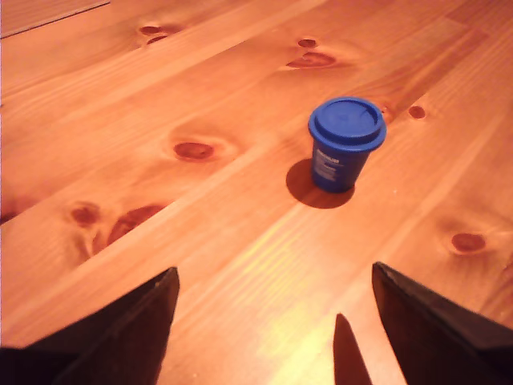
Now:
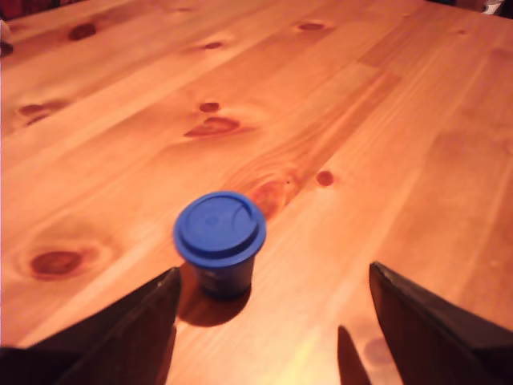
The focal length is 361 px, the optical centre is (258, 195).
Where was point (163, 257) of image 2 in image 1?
[280, 157]
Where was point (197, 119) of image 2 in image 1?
[297, 53]
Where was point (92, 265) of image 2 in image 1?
[222, 156]
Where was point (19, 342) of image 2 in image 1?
[175, 200]
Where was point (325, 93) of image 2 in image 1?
[415, 41]
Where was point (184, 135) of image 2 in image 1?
[287, 64]
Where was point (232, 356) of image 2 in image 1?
[342, 230]
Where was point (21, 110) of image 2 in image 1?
[141, 30]
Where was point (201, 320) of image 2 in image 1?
[315, 203]
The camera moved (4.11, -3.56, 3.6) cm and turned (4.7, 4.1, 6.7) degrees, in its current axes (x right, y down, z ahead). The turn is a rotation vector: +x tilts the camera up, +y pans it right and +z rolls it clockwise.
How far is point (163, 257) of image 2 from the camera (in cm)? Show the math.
Match in image 1: (280, 157)
Lens distortion: small
Without the rotation = (280, 157) rotated by (-4.7, -4.1, -6.7) degrees = (251, 186)
Shift in x = 251 - 163 = 88 px
Pixels from centre = 251 - 258 = -7 px
Depth = (focal length * move right - pixels from centre * move ahead) / shift = (361 * 4.11 - (-7) * 3.6) / 88 = (1483.71 - (-25.2)) / 88 = 1508.91 / 88 = 17.1 cm
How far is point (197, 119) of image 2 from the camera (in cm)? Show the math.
Match in image 1: (297, 53)
Lens distortion: small
Without the rotation = (297, 53) rotated by (-4.7, -4.1, -6.7) degrees = (256, 85)
Shift in x = 256 - 197 = 59 px
Pixels from centre = 256 - 258 = -2 px
Depth = (focal length * move right - pixels from centre * move ahead) / shift = (361 * 4.11 - (-2) * 3.6) / 59 = (1483.71 - (-7.2)) / 59 = 1490.91 / 59 = 25.3 cm
